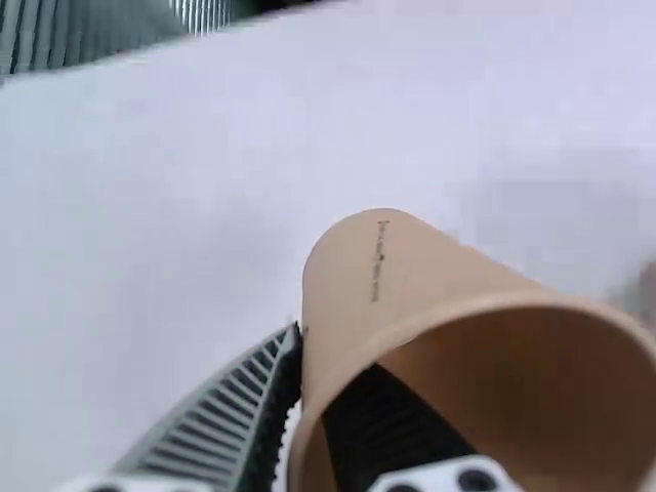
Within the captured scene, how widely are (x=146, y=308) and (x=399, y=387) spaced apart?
11.90 inches

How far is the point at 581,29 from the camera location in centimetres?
29.3

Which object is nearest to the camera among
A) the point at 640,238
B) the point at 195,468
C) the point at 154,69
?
the point at 195,468

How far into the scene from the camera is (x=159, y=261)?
362 millimetres

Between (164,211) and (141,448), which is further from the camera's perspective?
(164,211)

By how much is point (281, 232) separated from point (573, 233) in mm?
191

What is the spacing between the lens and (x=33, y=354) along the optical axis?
1.251 feet

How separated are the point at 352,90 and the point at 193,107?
13.0 centimetres

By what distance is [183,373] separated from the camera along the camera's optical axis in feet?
1.14

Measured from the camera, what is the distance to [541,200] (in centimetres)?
29.1

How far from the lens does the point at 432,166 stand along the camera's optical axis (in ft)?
1.02

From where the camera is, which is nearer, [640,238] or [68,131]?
[640,238]

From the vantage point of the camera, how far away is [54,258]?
15.19 inches

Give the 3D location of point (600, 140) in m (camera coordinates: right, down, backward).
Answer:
(0.167, -0.066, -0.285)

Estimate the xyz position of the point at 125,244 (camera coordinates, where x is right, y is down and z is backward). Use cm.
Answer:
(-16.3, -0.3, -37.2)

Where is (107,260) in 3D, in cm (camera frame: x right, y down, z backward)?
(-17.8, 1.0, -37.4)

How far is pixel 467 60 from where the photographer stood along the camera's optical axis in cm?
31.1

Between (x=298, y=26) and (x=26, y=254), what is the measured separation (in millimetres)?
294

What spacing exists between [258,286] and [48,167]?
0.23 metres

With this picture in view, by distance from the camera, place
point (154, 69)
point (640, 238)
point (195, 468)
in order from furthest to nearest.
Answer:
point (154, 69), point (640, 238), point (195, 468)

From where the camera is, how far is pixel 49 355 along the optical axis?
14.84 inches

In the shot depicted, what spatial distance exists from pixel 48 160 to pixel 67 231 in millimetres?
72

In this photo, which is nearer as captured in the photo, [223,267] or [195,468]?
[195,468]
